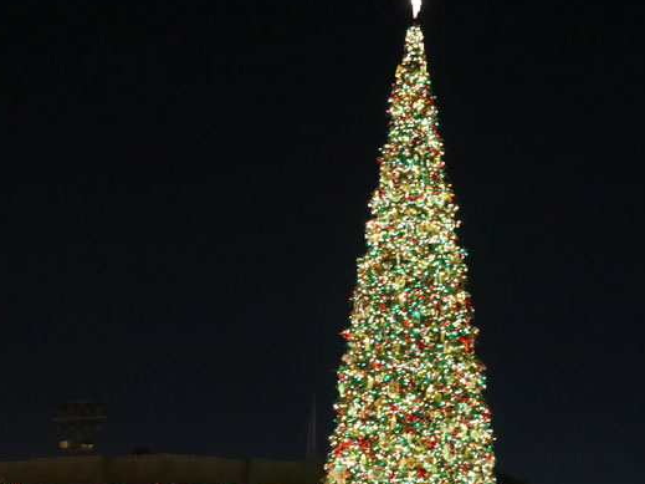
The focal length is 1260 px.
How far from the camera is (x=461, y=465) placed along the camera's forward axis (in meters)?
25.3

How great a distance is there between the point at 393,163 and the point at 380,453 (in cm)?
631

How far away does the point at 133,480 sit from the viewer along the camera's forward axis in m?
48.9

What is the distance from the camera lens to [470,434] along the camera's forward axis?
2561cm

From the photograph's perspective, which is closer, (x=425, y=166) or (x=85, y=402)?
(x=425, y=166)

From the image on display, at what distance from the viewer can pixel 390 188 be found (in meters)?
27.2

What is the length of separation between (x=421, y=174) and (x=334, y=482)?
22.4 feet

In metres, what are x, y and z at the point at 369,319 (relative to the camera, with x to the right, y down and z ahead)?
(0.99, 1.62, 26.32)

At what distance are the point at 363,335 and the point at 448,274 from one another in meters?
2.21

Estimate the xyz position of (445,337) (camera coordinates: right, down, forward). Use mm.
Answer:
(2563, 1992, 26050)

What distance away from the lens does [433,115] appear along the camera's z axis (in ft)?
91.7

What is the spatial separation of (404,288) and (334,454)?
376 cm

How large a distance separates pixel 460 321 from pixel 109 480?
26.8m

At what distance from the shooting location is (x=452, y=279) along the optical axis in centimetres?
2652

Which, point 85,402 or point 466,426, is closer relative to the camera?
point 466,426

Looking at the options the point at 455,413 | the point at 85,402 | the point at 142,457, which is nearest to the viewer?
the point at 455,413

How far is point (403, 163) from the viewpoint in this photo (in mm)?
27360

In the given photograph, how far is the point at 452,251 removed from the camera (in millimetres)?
26703

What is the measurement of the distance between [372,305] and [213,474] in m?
24.5

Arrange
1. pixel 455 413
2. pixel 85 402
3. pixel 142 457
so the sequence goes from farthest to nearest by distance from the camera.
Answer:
pixel 85 402 > pixel 142 457 > pixel 455 413

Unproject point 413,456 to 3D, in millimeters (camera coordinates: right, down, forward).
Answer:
(1835, 4326, 25261)

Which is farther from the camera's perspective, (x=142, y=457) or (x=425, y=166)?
(x=142, y=457)

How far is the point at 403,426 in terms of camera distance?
2548cm
